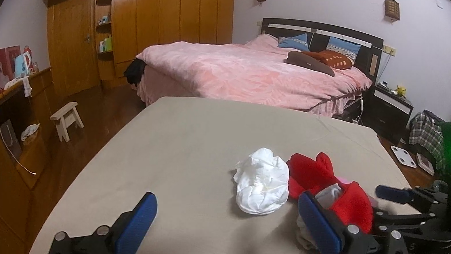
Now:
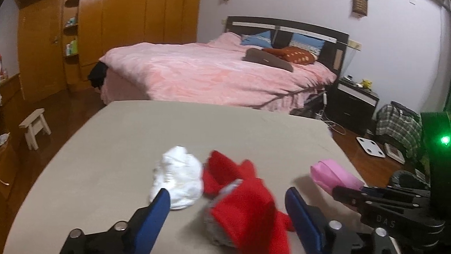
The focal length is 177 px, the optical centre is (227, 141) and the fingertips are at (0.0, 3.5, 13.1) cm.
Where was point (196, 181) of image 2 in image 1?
[286, 185]
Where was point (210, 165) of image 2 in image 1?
[291, 168]
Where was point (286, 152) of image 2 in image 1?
[348, 158]
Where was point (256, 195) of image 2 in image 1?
[359, 199]
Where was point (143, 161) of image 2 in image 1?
[211, 163]
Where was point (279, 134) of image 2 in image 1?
[339, 140]
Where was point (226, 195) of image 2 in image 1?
[336, 199]
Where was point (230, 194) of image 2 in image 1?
[338, 198]
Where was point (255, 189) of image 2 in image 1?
[358, 193]
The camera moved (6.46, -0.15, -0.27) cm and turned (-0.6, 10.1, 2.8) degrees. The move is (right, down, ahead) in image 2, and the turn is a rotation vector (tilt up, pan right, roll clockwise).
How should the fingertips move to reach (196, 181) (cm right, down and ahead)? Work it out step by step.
Match in image 1: (286, 185)
Lens distortion: small
Corrected for the turn = (286, 185) rotated by (0.6, -10.1, -2.8) degrees = (255, 179)
Disparity in x = 255 - 196 = 59 px
Pixels from centre = 255 - 227 = 28 px
Depth = (focal length * move right - pixels from centre * move ahead) / disparity = (177 * 6.46 - 28 * (-0.27)) / 59 = (1143.42 - (-7.56)) / 59 = 1150.98 / 59 = 19.5 cm
Right of the camera = (x - centre x) * depth / focal length = (196 - 227) * 19.5 / 177 = -3.4 cm
Down from the camera = (y - centre y) * depth / focal length = (181 - 141) * 19.5 / 177 = 4.4 cm
From the fingertips = (right, down, depth) - fingertips = (-3.4, 4.4, 19.5) - (0.0, 3.5, 13.1) = (-3.4, 0.9, 6.4) cm
Between the fingers? no
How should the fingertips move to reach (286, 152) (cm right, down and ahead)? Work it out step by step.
Match in image 1: (348, 158)
Lens distortion: too large to triangulate
Depth by eye: about 29.0 cm
Right of the camera: about 10.0 cm
Down from the camera: about 1.8 cm
From the fingertips = (right, down, depth) - fingertips = (10.0, 1.8, 29.0) - (0.0, 3.5, 13.1) = (10.0, -1.7, 15.9) cm
Between the fingers? no
